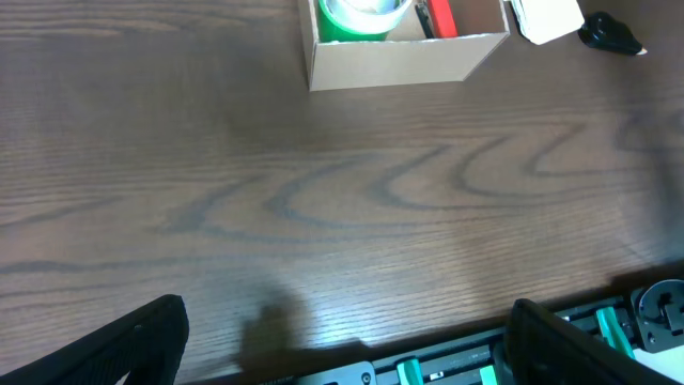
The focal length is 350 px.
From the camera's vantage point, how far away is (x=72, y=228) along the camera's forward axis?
0.339m

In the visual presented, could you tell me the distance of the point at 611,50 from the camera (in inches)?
18.18

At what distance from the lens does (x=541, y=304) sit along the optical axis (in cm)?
39.4

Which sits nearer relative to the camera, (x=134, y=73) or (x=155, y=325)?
(x=155, y=325)

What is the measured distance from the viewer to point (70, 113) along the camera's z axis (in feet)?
1.168

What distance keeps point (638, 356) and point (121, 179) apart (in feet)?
1.929

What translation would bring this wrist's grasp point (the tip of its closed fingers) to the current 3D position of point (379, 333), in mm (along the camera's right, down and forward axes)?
(37, 113, 269)

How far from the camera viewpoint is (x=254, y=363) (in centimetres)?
34.2

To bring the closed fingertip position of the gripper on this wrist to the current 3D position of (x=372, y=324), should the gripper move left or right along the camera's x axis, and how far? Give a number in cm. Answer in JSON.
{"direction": "right", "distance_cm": 3.0}

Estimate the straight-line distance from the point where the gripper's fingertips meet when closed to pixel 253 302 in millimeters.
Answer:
283

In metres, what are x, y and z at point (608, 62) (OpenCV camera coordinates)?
(0.356, -0.176, 0.464)

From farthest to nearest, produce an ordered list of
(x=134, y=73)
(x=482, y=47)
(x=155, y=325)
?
(x=134, y=73) > (x=482, y=47) > (x=155, y=325)

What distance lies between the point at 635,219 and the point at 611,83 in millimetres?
181

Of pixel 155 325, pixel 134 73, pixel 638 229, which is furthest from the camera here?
pixel 638 229

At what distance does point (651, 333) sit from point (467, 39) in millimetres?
365

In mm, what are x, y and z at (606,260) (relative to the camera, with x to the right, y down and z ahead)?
(316, 81, 415)

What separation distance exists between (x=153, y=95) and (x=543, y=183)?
46.0 cm

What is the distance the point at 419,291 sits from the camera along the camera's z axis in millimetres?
377

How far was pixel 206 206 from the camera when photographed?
1.182 feet

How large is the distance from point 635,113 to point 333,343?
0.485 meters

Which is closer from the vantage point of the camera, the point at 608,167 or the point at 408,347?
the point at 408,347

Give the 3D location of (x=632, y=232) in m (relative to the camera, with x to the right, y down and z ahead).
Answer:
(0.356, 0.049, 0.426)

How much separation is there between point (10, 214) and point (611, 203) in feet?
2.182

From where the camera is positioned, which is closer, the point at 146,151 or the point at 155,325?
the point at 155,325

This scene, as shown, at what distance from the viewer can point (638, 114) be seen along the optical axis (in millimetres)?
456

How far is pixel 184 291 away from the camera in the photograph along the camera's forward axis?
344 millimetres

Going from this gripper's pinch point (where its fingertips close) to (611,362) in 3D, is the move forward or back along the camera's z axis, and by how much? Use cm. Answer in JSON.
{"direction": "back", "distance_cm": 3.3}
